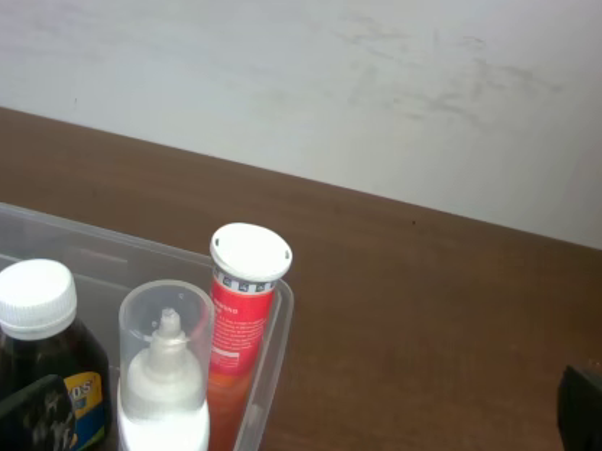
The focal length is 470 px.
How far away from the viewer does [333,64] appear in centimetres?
56.6

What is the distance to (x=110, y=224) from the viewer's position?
0.444 metres

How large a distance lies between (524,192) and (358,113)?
0.241 m

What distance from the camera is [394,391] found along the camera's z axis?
33.6 cm

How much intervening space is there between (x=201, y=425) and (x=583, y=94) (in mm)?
570

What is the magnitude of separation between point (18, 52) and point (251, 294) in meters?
0.585

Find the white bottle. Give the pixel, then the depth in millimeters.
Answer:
[165, 391], 164 millimeters

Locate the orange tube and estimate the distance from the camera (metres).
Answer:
(243,317), 0.201 metres

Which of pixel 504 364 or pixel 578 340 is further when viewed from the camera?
pixel 578 340

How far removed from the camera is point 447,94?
0.567 meters

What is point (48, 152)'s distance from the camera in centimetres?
54.9

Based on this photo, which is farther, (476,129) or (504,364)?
(476,129)

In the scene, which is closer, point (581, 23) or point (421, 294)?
point (421, 294)

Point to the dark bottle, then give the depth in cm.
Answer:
(41, 351), 19.6 cm

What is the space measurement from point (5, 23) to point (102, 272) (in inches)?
19.61

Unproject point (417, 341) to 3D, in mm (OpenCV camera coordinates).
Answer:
(96, 96, 387)

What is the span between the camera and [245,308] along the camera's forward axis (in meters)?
0.198

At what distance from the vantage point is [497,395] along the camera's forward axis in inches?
13.88

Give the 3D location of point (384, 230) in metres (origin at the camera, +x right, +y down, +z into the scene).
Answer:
(0.097, 0.006, 0.550)

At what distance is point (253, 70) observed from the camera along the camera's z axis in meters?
0.578
